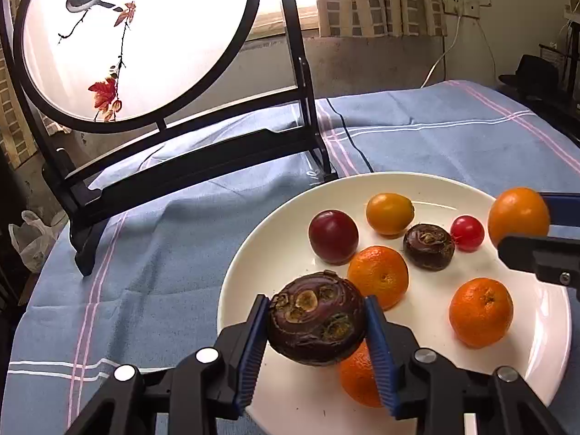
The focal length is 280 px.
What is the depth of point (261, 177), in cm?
36.2
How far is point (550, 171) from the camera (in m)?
0.283
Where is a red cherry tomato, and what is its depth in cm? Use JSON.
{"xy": [468, 232], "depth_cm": 20.8}
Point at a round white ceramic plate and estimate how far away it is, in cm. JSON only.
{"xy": [302, 406], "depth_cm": 14.7}
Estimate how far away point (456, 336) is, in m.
0.170
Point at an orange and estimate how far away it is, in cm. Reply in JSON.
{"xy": [379, 272], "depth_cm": 18.1}
